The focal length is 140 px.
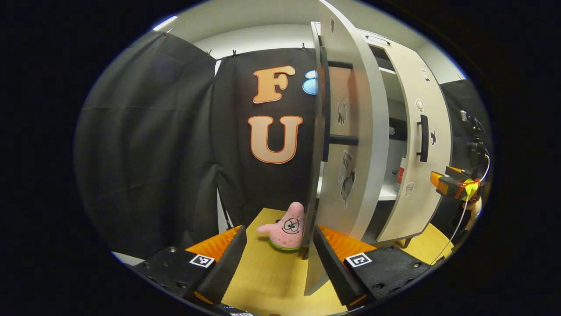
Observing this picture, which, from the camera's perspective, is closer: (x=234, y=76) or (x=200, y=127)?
(x=200, y=127)

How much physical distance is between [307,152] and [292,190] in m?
0.284

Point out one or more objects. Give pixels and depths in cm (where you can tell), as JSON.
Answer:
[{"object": "plush toy", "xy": [285, 226], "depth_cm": 49.1}, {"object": "cabinet shelf", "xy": [385, 193], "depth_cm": 32.3}, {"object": "bench", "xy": [267, 281]}, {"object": "bottle", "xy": [401, 170]}]

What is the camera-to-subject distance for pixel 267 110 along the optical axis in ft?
2.624

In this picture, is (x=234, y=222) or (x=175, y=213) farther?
(x=234, y=222)

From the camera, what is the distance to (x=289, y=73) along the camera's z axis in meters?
0.757

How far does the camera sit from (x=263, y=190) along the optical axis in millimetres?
887

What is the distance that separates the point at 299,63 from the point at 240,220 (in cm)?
135.7

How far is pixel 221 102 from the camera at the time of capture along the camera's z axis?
0.815 meters

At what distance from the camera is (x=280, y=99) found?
2.561 ft

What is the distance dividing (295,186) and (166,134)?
0.806 meters

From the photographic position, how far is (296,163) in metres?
0.821

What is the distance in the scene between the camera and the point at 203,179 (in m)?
0.753

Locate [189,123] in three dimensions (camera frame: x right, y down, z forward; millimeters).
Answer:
(-512, -239, 653)

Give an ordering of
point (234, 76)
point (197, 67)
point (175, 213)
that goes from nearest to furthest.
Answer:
point (175, 213), point (197, 67), point (234, 76)

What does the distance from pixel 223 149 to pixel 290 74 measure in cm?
71.4

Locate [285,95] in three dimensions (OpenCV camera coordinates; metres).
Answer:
(0.034, -0.452, 0.773)

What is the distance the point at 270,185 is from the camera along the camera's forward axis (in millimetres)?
873
